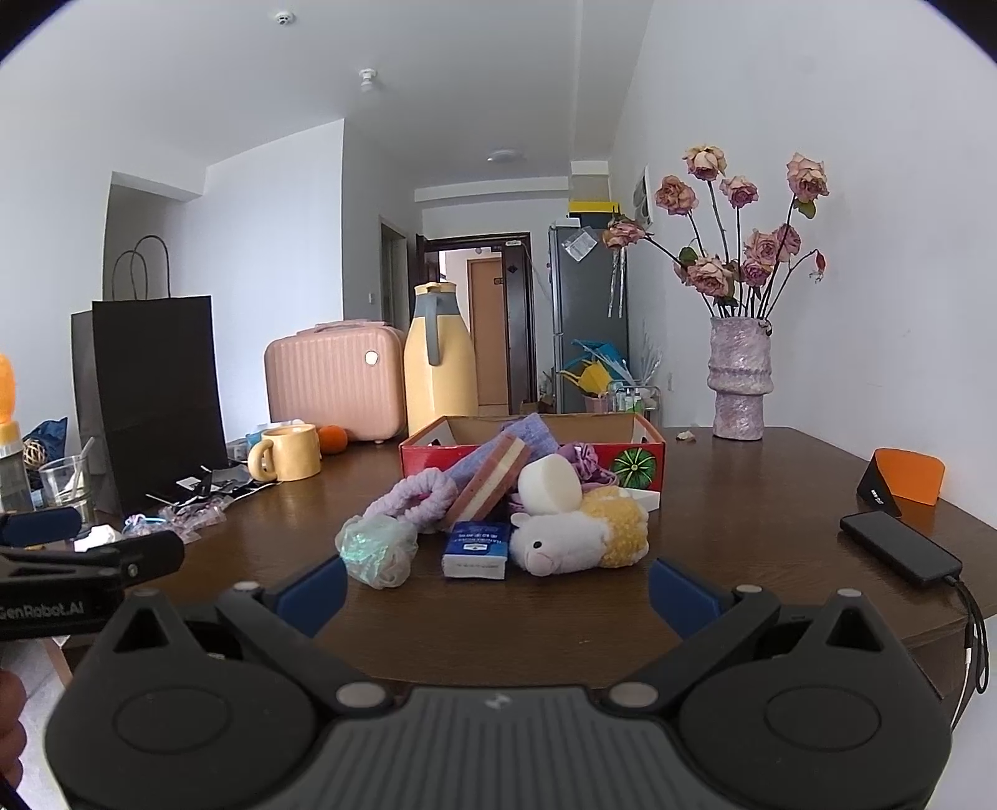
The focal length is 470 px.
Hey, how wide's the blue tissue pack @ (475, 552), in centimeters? About 5.3 cm.
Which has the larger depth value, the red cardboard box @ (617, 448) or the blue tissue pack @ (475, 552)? The red cardboard box.
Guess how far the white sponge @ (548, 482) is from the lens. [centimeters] About 41.7 cm.
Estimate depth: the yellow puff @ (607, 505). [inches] About 15.3 in.
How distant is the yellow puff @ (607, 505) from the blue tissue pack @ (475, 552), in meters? About 0.119 m.
